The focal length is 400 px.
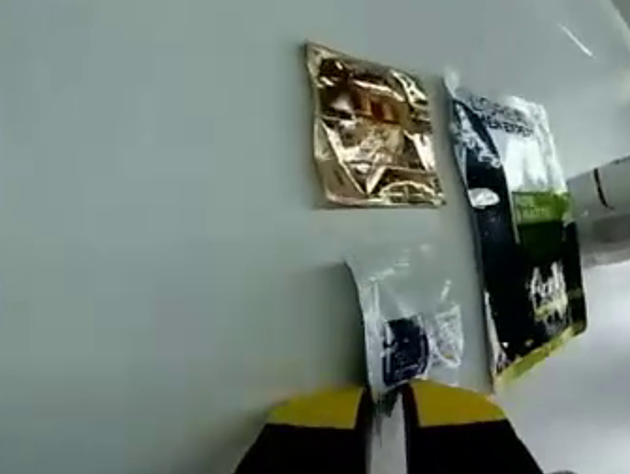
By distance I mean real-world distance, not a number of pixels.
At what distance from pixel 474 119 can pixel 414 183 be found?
0.201 feet

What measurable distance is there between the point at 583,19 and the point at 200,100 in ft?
2.003

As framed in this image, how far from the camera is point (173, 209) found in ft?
0.314

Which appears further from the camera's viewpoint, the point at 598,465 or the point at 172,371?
the point at 598,465

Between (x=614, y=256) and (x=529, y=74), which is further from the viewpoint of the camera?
(x=529, y=74)

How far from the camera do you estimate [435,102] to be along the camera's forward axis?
0.163 meters

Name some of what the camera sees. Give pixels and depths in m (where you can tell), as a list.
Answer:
- dark green sachet (519, 234): 0.178 m
- small clear-and-white sachet (409, 324)
- gold sachet (373, 126): 0.139 m
- white table (64, 102): 0.082 m

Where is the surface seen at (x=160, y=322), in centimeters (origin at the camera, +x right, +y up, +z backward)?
(-3.7, -2.1, -8.9)

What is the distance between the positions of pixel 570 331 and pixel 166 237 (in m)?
0.218

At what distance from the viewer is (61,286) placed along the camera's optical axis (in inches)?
3.03

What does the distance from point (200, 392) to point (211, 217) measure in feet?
0.145

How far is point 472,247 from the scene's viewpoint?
0.521 feet

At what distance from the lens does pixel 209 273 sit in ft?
0.323

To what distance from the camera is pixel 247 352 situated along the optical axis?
0.099 m

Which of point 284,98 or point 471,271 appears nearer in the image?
point 284,98

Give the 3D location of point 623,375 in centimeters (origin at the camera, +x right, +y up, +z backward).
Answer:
(26.1, -13.2, -25.6)

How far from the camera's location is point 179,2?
0.103 m

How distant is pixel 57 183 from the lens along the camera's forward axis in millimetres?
79
